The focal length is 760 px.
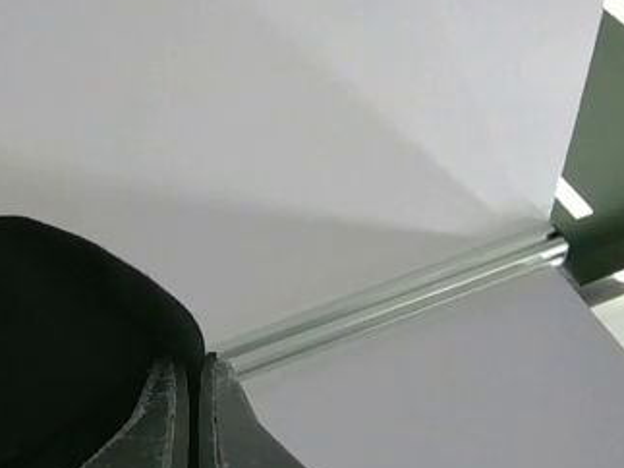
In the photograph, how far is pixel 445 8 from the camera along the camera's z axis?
515 mm

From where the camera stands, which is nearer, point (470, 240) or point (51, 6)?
point (51, 6)

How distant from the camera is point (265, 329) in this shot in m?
0.680

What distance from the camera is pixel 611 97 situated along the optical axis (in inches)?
37.51

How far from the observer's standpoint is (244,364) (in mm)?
674

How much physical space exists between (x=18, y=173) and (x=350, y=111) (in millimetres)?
233

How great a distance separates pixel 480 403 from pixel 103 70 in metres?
0.409

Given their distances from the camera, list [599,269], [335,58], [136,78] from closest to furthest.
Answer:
[136,78] < [335,58] < [599,269]

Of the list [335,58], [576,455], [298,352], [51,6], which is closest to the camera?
[51,6]

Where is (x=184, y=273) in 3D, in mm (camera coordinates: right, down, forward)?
(-101, 31, 588)

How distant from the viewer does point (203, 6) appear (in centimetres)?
43.9

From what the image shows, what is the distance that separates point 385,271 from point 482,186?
11.1 centimetres

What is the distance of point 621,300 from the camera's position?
1139mm

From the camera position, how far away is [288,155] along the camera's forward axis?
550mm

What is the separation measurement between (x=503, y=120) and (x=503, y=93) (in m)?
0.028

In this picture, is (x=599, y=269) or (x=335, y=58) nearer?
(x=335, y=58)

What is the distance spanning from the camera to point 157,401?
0.111 meters

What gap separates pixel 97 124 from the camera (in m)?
0.461

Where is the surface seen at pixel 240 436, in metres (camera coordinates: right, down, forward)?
(-0.009, 0.026, 0.098)

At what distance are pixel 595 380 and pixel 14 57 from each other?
516mm

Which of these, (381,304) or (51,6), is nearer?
(51,6)

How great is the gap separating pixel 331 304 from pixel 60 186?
0.969 ft

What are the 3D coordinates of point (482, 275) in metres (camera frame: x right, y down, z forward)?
(0.152, 0.038, 0.715)
